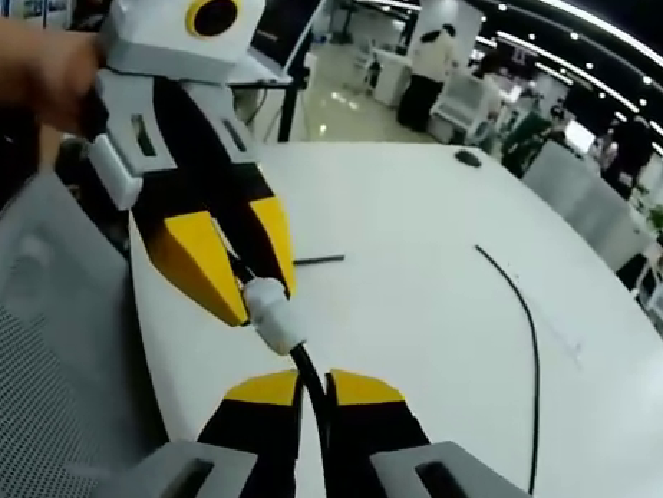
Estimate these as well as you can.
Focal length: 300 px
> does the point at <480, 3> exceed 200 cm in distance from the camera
Yes.
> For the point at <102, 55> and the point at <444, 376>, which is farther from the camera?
point at <444, 376>
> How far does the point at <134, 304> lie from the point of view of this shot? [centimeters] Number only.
30.0
